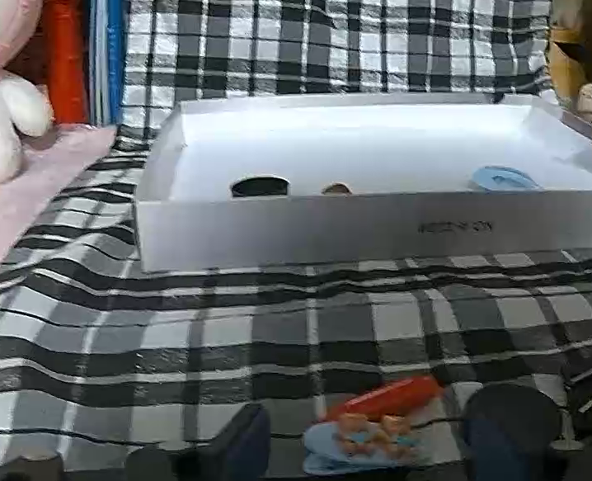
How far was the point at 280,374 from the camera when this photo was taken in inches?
8.65

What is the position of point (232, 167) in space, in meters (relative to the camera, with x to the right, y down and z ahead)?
(-0.045, -0.051, 0.425)

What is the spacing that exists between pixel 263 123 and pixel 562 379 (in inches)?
13.51

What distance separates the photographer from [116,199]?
38.2cm

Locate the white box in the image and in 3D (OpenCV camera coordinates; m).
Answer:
[411,235], at (0.055, -0.003, 0.292)

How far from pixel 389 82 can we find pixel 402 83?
1.2 centimetres

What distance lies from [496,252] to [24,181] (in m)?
0.337

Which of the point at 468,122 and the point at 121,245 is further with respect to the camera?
the point at 468,122

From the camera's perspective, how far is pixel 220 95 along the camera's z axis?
0.505 metres

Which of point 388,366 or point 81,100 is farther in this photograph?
point 81,100

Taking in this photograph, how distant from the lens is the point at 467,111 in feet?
1.638

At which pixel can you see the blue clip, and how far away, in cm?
[369,447], 17.6 cm

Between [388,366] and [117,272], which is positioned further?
[117,272]

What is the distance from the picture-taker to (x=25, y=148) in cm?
50.9

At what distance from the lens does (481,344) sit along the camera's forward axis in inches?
8.98

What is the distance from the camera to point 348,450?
17.5cm

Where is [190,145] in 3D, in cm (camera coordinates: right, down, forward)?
(-8.3, -7.4, 47.4)

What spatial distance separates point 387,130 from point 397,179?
0.107 metres

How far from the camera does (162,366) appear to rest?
0.224m
